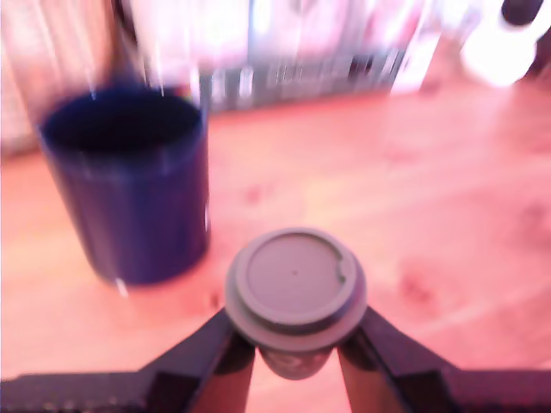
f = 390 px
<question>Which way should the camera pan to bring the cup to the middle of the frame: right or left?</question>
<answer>left</answer>
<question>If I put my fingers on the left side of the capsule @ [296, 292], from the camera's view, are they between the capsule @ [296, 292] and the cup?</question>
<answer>yes</answer>
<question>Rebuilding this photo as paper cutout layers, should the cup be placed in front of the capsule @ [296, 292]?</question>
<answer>no</answer>
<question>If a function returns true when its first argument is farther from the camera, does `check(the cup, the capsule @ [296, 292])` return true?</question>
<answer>yes</answer>
